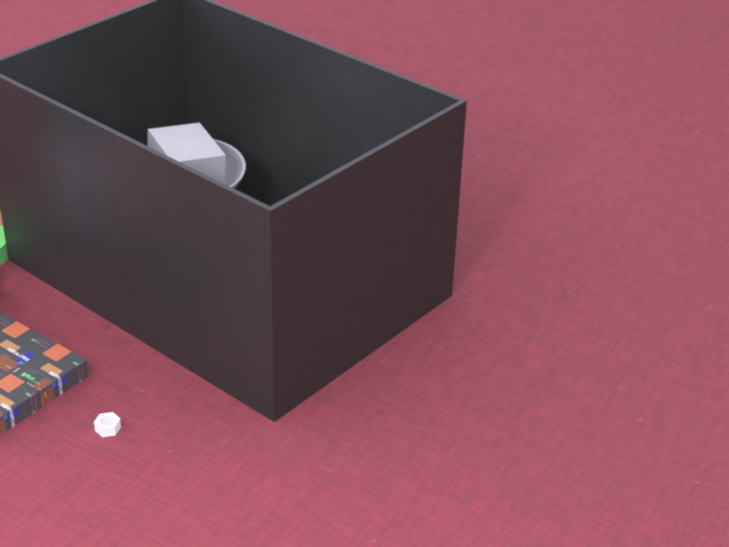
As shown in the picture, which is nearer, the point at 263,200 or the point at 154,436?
the point at 154,436

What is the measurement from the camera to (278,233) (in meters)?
1.06

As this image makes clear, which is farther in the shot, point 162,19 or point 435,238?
point 162,19

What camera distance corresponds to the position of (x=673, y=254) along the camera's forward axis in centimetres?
140.2

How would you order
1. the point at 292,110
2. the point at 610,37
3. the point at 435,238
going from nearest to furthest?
the point at 435,238
the point at 292,110
the point at 610,37

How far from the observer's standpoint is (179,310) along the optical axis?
1.19 meters

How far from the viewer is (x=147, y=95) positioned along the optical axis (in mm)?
1420

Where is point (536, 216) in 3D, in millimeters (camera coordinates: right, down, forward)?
(191, -63, 1458)

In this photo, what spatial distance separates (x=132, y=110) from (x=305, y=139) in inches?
7.71

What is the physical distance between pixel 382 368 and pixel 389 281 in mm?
82

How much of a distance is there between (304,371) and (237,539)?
0.595 feet

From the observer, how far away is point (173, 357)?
1230 mm

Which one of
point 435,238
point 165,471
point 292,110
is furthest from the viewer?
point 292,110

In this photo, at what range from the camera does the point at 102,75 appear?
1358 mm

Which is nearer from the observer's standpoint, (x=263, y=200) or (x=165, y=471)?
(x=165, y=471)

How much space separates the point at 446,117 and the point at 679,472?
37.3 centimetres

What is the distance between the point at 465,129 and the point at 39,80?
0.55m

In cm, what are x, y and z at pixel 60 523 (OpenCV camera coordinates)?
(-24.5, 20.1, 105.7)

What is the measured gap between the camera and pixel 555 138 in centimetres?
160.8

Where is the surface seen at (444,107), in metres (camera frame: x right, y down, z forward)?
(0.074, -0.154, 1.220)

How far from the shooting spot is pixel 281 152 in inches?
55.22

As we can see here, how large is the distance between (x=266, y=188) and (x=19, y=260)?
10.88 inches

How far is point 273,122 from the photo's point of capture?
1.39m
